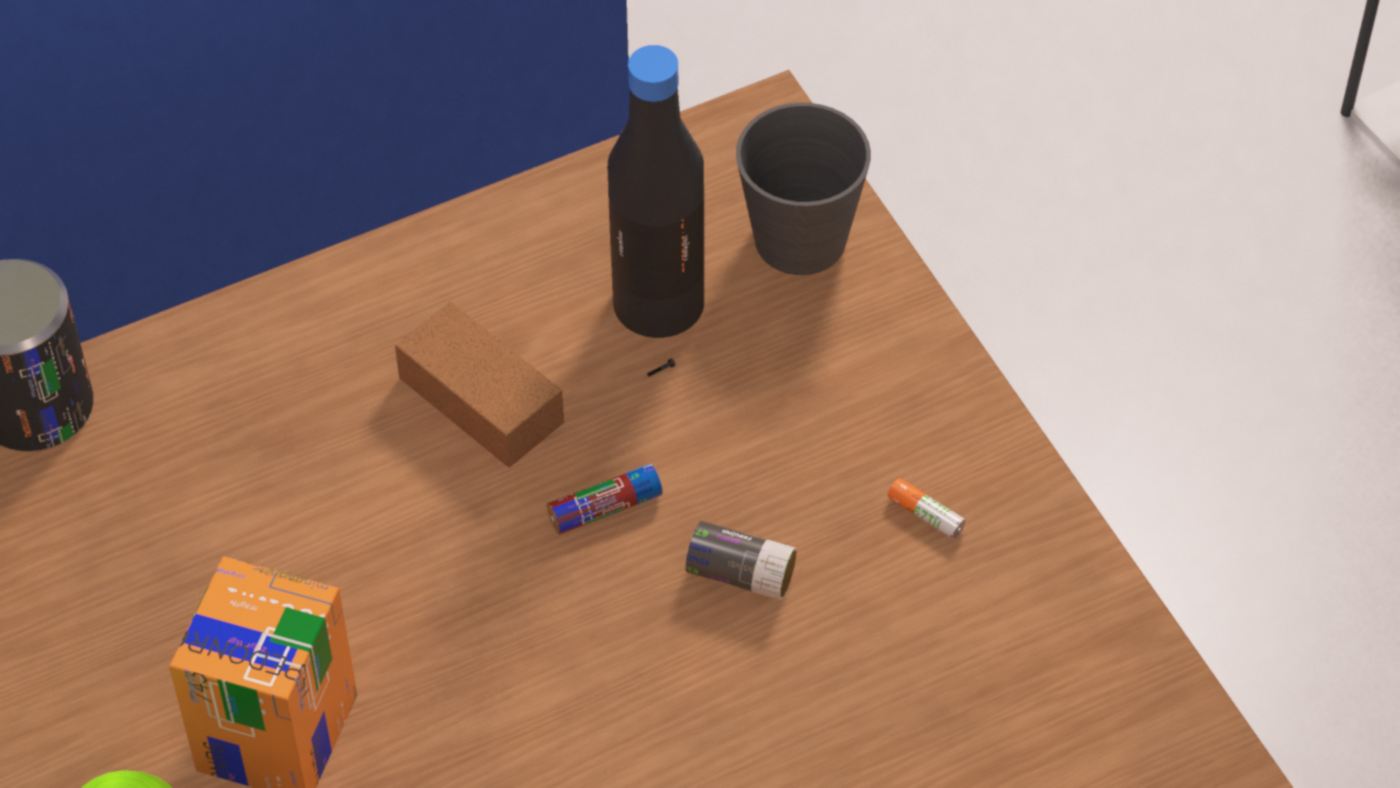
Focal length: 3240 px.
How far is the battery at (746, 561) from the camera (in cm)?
198.7
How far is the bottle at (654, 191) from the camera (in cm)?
201.2
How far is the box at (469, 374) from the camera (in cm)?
209.0
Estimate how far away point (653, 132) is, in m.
1.951
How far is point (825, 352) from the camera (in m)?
2.086
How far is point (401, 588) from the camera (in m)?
1.981
